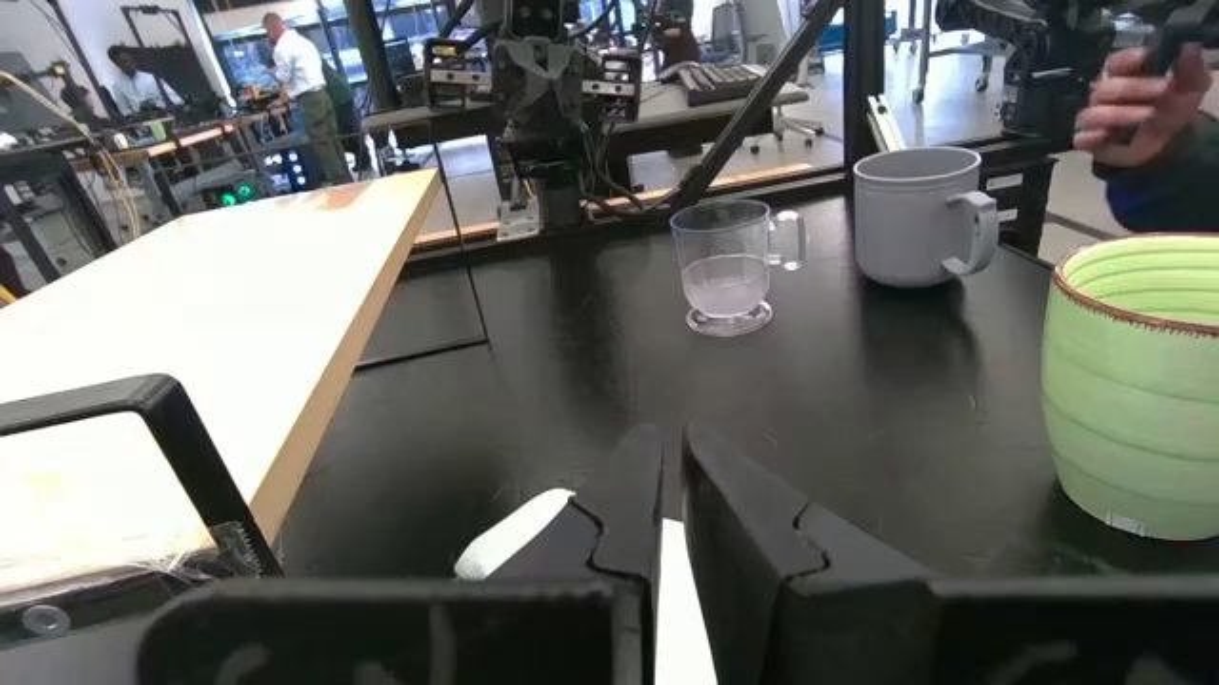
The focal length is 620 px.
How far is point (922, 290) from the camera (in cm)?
47.5
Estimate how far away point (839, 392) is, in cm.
37.7
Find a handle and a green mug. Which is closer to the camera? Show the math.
Handle: pixel (976, 200), depth ~ 40.4 cm
Green mug: pixel (1162, 436), depth ~ 21.6 cm
Compare the depths: 21.6 < 40.4
Closer: green mug
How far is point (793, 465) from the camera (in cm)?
32.7
